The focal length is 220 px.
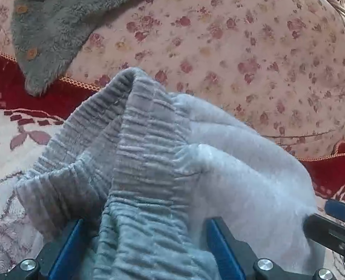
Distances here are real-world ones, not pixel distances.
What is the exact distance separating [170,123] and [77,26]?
1.181ft

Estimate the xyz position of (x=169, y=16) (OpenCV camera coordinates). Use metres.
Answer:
(0.000, -0.273, 0.433)

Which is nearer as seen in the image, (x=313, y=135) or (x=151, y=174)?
(x=151, y=174)

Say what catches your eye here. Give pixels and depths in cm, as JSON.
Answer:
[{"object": "waistband", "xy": [144, 171], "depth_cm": 10.8}]

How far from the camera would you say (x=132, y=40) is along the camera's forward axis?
423 millimetres

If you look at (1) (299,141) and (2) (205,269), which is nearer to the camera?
(2) (205,269)

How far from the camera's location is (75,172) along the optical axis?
4.01 inches

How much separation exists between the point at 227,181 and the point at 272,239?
0.169ft

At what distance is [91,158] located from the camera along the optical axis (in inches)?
4.59

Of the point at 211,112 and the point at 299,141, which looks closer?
the point at 211,112

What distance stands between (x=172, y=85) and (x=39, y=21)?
317 mm

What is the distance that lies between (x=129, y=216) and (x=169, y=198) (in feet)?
0.076

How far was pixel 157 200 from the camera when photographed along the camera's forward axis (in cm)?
10.6

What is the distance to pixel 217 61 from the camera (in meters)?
0.464

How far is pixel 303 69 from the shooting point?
0.535m

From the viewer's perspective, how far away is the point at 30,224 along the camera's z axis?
170 mm

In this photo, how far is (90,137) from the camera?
0.127 meters

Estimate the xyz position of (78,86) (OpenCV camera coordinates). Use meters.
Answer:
(-0.182, -0.110, 0.400)
